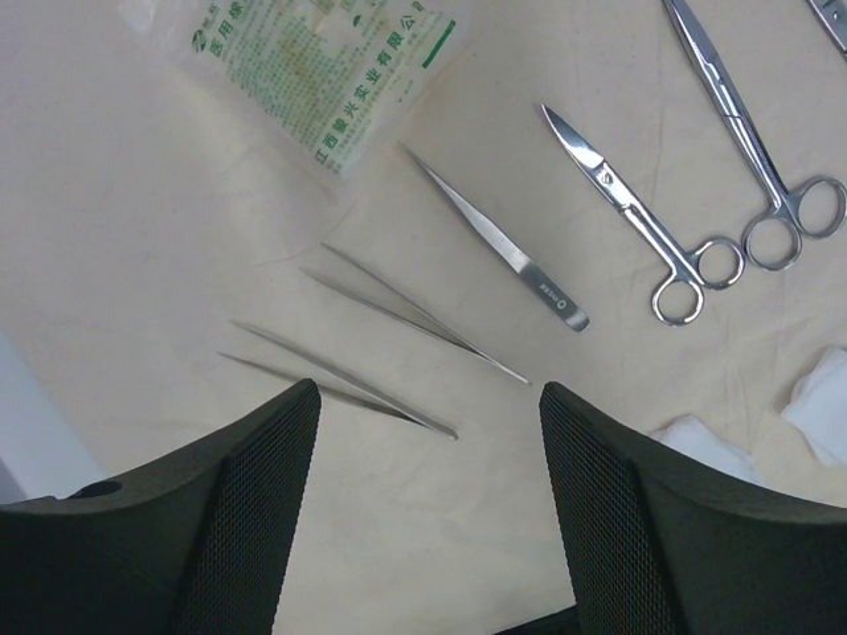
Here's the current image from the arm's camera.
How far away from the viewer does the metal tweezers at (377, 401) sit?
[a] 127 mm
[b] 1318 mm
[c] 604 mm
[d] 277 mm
d
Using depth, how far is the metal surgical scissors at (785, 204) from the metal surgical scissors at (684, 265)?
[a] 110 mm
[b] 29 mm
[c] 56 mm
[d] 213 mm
c
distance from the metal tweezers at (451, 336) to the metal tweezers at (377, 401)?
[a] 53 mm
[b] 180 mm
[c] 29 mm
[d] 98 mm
a
